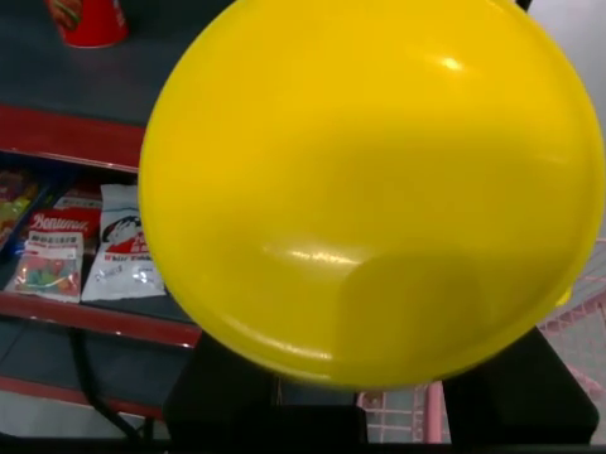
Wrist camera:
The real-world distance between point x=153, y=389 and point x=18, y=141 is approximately 795 millimetres.
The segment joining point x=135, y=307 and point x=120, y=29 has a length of 445 millimetres.
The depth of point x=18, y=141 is 369 millimetres.
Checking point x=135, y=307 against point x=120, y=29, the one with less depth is point x=120, y=29.
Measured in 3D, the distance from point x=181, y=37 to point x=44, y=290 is 502 millimetres.
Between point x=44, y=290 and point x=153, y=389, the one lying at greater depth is point x=153, y=389.
